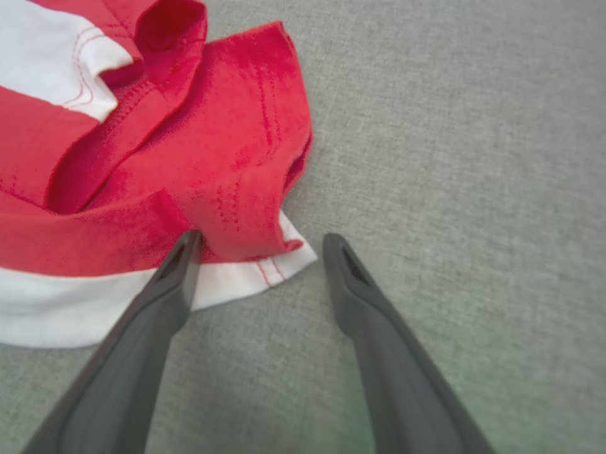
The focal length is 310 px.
- The spot at (x=467, y=186) or the spot at (x=235, y=180), which one's closer?
= spot at (x=235, y=180)
- Which one is closer up, the spot at (x=501, y=51) or the white hem located at (x=242, y=281)?
= white hem located at (x=242, y=281)
- Estimate depth: the spot at (x=598, y=357). [m]
= 0.090
- Estimate depth: the spot at (x=183, y=309). [m]
= 0.080
- what is distance between the spot at (x=492, y=427) and the spot at (x=235, y=180)
[m]
= 0.093
- Let me know whether the spot at (x=240, y=409) is farther from the camera than 0.04 m. Write 1 for yes and 0 for no.
= 1
- What's the 3D distance the spot at (x=598, y=357) to the spot at (x=467, y=186) in m?
= 0.059
- Compute the depth of the spot at (x=492, y=427) in camera coordinates. [m]
= 0.083
